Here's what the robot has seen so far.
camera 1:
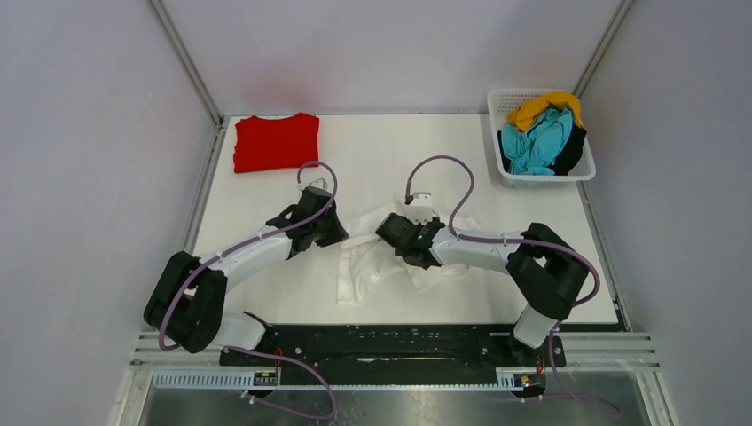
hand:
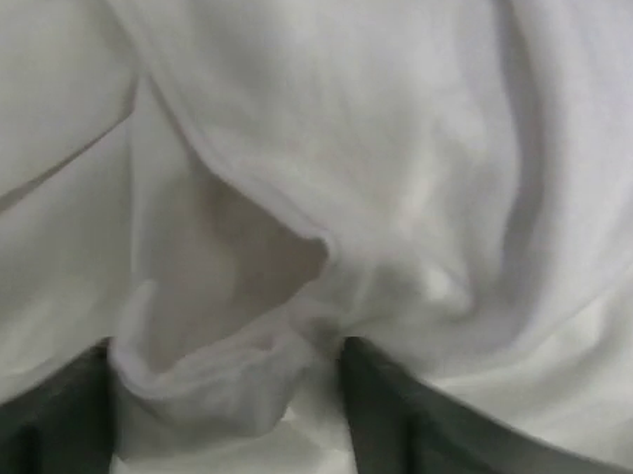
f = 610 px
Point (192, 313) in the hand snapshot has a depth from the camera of 14.2 centimeters.
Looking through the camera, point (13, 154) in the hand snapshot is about 15.5 centimeters away.
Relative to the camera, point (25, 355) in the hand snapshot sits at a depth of 15.3 centimeters.
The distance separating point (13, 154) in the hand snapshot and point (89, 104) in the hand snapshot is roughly 2.5 centimeters.
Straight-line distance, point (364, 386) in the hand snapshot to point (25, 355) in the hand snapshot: 9.5 centimeters.
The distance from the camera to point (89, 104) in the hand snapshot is 15.9 centimeters.
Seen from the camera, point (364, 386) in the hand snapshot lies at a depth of 12.1 centimeters.
